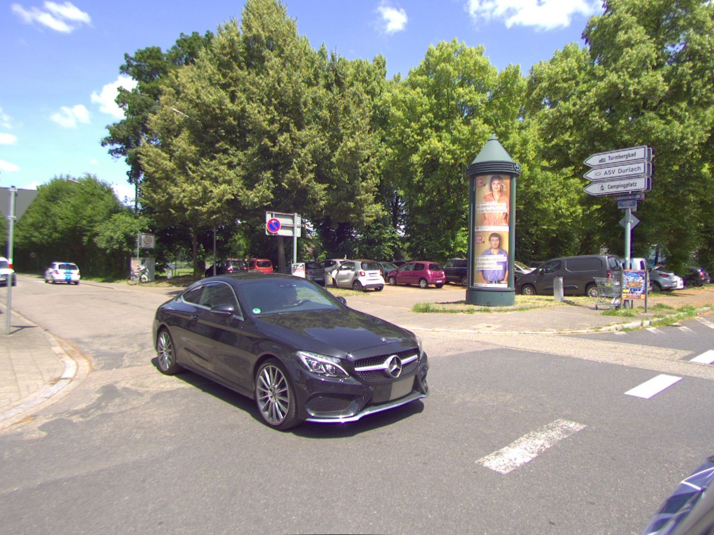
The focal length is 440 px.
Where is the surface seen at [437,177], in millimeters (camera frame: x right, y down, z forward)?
(5221, -5679, 29233)

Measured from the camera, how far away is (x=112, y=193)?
41174mm

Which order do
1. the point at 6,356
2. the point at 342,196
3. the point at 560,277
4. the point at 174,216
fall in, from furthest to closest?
1. the point at 174,216
2. the point at 342,196
3. the point at 560,277
4. the point at 6,356

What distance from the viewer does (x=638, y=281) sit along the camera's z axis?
1958cm

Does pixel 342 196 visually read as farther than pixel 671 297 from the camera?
Yes

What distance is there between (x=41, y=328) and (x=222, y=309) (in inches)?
318

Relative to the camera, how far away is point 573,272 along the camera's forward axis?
18785 mm

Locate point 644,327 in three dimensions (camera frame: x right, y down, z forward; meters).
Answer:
(7.06, 1.41, 11.22)

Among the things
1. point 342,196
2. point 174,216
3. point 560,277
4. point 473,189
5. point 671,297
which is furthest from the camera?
point 174,216

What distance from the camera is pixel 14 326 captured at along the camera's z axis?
30.9 ft

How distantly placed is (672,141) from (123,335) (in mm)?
19685

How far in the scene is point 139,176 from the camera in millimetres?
34823

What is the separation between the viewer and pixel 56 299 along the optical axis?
54.3 feet

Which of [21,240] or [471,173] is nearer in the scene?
[471,173]

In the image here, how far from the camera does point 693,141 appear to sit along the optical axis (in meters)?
17.0

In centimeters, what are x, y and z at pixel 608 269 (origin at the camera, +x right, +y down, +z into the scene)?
(987, 9, 1787)

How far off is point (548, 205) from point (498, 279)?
97.2 feet

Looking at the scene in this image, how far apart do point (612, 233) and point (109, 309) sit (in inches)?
862

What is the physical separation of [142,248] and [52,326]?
23.5 meters

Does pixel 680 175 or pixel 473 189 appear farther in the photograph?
pixel 680 175

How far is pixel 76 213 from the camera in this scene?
1595 inches

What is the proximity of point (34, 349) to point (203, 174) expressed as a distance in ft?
42.0

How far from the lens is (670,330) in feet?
34.8
